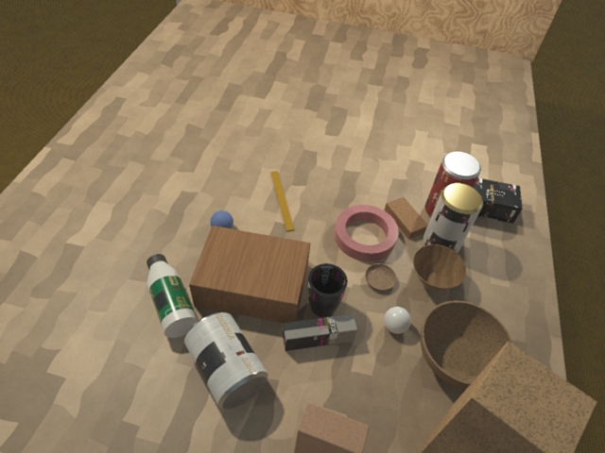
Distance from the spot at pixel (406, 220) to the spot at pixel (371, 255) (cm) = 10.8
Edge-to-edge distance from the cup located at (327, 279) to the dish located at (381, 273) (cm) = 6.1
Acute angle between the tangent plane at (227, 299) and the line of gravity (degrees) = 0
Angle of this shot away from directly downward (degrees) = 40
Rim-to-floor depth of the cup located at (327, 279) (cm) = 7.4
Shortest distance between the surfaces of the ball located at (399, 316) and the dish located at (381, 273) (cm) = 4.2
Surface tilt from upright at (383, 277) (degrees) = 90
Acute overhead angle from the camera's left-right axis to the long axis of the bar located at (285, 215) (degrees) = 77
